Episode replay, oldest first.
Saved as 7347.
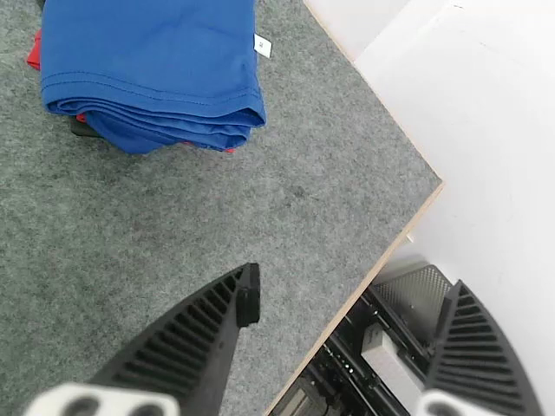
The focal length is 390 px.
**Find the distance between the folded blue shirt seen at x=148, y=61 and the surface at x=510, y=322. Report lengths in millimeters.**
about 880 mm

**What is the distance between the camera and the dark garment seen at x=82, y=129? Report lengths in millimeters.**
about 282 mm

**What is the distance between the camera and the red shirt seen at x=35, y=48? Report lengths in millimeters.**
about 272 mm

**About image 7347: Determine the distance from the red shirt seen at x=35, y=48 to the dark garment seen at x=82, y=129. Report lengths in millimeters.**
about 63 mm

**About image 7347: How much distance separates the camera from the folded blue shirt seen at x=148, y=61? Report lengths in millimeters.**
about 269 mm

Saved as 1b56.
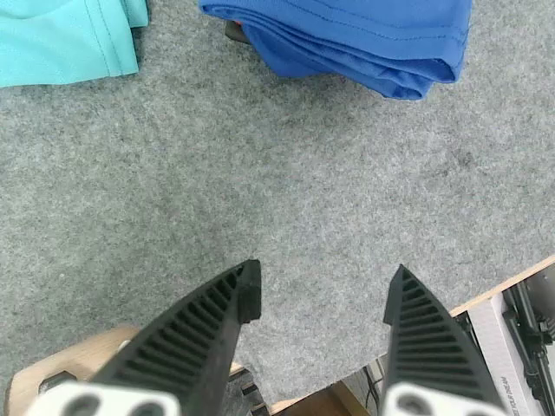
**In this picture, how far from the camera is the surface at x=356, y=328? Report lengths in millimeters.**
about 272 mm

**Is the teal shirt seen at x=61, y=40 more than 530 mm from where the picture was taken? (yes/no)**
no

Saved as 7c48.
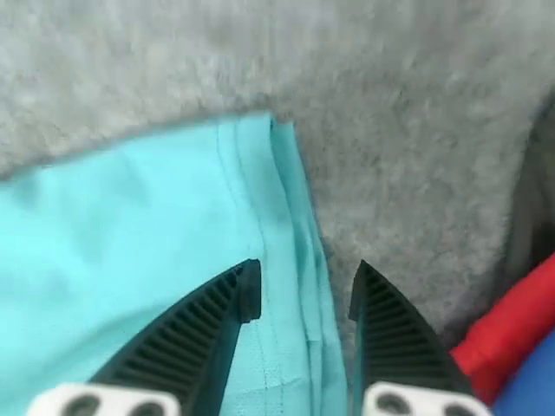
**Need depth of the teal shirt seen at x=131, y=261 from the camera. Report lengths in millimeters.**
about 145 mm

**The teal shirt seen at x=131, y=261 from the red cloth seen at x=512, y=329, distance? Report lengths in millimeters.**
about 138 mm

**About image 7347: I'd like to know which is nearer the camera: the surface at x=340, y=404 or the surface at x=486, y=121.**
the surface at x=486, y=121

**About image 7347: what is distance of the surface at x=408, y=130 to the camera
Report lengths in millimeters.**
about 716 mm

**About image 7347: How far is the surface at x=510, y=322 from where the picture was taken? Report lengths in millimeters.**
about 839 mm

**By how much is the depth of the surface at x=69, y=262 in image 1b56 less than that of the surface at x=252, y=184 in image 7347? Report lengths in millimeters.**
116 mm

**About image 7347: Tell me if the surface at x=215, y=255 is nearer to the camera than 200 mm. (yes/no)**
no

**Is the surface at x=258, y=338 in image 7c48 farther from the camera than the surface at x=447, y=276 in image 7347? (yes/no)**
no

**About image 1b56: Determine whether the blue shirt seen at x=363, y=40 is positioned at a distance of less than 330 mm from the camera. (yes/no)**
yes

